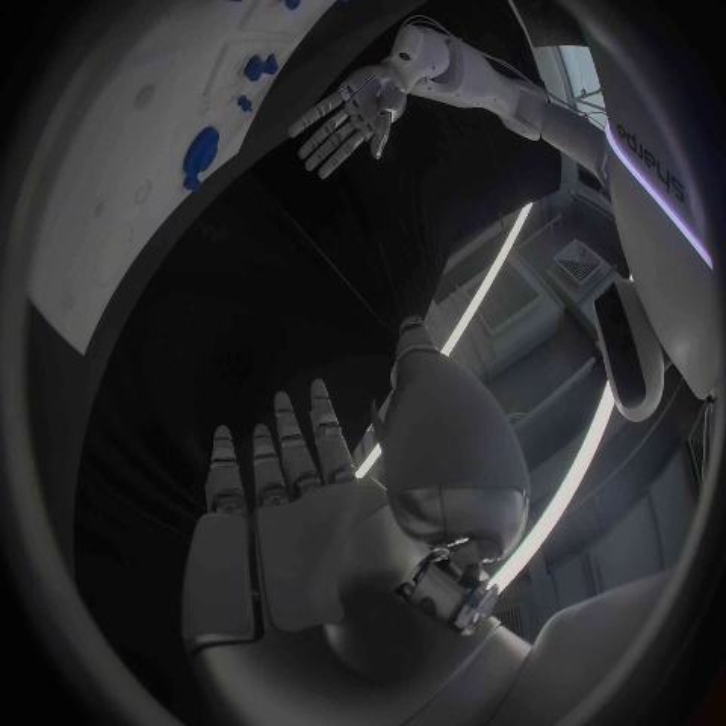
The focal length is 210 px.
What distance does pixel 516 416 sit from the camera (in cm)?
163.6

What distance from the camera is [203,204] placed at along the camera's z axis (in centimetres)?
30.7

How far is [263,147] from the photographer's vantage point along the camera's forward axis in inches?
15.33

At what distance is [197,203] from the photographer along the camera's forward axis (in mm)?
278

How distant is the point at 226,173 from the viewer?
0.312m
